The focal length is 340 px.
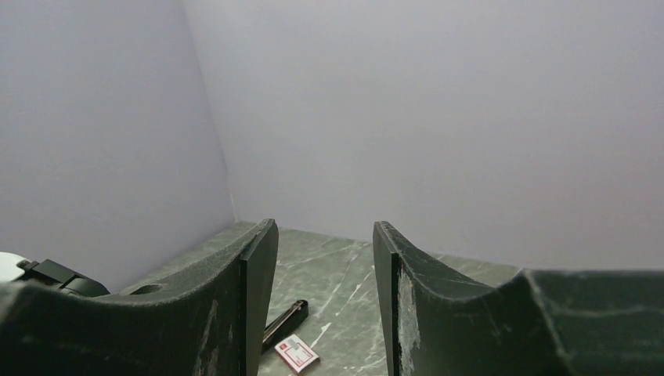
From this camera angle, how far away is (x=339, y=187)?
2.714ft

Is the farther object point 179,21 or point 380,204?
point 179,21

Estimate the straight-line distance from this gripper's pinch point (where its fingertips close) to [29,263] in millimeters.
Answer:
242

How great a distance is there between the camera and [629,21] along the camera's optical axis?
0.465 metres

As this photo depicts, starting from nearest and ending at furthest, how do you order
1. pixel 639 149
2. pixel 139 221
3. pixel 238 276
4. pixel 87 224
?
pixel 238 276 < pixel 639 149 < pixel 87 224 < pixel 139 221

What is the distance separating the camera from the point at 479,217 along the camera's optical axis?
2.198ft

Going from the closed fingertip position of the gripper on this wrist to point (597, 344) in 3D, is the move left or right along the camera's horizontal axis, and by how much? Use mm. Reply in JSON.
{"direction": "right", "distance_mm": 29}

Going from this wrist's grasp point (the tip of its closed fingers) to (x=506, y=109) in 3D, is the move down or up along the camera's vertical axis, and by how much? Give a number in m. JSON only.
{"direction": "up", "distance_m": 0.151}

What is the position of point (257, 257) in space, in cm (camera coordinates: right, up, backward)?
(-2.7, -2.4, -11.3)

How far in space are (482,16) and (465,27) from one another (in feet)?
0.098

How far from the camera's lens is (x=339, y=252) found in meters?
0.798

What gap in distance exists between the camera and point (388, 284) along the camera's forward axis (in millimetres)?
102

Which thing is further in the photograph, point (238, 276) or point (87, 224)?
point (87, 224)

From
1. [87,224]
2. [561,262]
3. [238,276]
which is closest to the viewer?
[238,276]

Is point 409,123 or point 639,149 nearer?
point 639,149

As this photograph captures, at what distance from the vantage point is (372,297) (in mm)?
635

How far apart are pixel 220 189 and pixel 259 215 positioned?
0.466 feet

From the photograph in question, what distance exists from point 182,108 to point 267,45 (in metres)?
0.295

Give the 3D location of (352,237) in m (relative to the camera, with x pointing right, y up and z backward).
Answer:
(0.037, -0.129, -0.858)

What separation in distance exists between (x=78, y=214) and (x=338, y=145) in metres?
0.573

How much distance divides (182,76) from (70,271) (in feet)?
2.482

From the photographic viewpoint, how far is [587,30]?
0.490m

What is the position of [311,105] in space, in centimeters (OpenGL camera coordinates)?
(-6.3, 18.8, -78.8)

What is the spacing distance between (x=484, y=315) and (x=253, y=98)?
89.6cm

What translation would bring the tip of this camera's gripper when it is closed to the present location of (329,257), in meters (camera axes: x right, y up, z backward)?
(-0.015, -0.144, -0.634)

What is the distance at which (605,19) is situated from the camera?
1.561ft

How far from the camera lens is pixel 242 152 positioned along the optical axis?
3.171 feet
